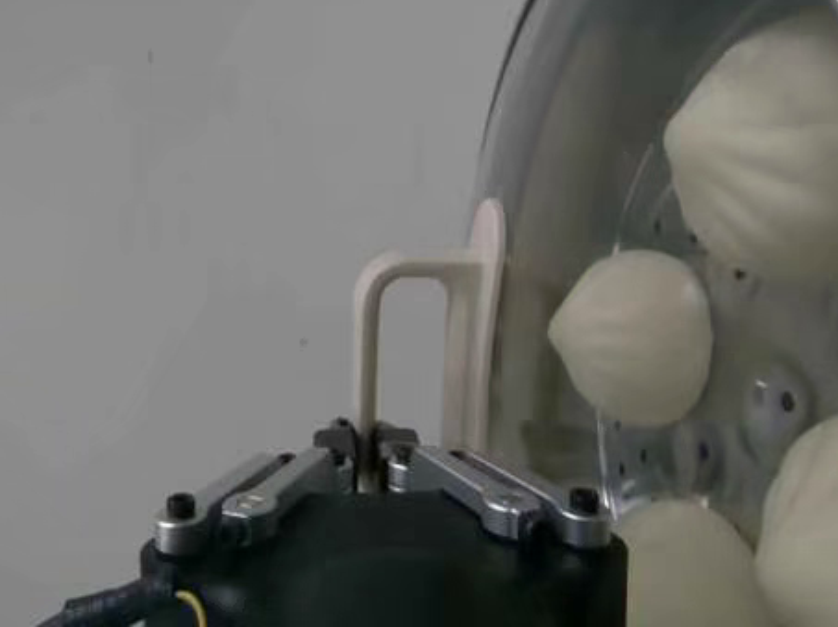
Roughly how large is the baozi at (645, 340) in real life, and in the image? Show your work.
True size ≈ 6.7 cm
Edges: (581, 276), (699, 394)
Apparent size = sqrt((699 - 581)^2 + (394 - 276)^2) = 167 px
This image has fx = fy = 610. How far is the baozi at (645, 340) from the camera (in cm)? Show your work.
Distance from the camera = focal length * true size / apparent size = 610 * 6.7 / 167 = 24.5 cm
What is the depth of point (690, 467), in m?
0.254
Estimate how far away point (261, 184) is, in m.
0.507
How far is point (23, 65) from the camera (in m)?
0.496
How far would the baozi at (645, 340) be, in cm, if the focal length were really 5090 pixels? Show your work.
Distance from the camera = focal length * true size / apparent size = 5090 * 6.7 / 167 = 204.2 cm
